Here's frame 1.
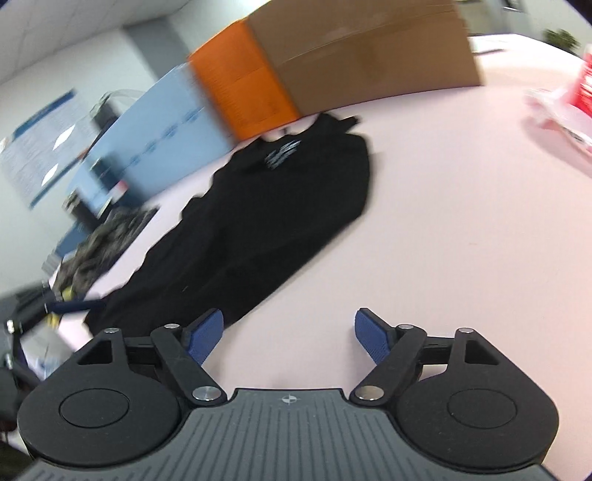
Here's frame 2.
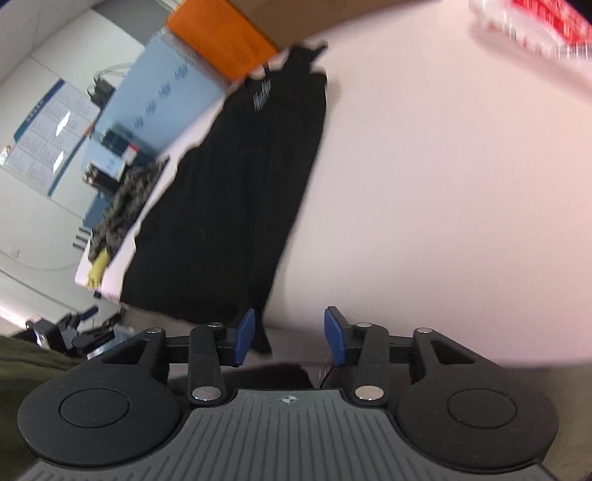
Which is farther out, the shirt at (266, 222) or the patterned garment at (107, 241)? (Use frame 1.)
the patterned garment
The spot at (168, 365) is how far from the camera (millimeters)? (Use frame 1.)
70 mm
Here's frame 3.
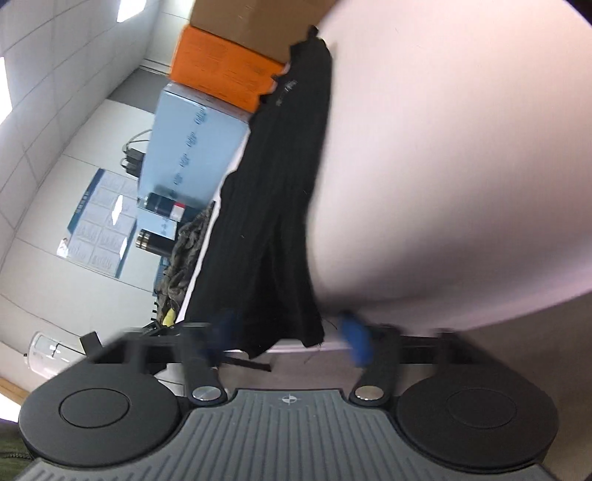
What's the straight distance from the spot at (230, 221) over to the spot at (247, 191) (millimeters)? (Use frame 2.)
43 mm
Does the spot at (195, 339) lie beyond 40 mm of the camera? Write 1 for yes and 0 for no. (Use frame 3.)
1
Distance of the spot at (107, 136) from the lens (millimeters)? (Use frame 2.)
752 mm
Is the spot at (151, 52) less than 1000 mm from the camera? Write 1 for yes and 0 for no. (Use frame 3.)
0
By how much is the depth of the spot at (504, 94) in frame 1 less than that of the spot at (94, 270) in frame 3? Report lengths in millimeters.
2132 mm
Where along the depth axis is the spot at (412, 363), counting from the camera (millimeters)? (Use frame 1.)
73 mm
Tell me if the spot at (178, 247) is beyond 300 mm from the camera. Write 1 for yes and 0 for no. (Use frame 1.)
1
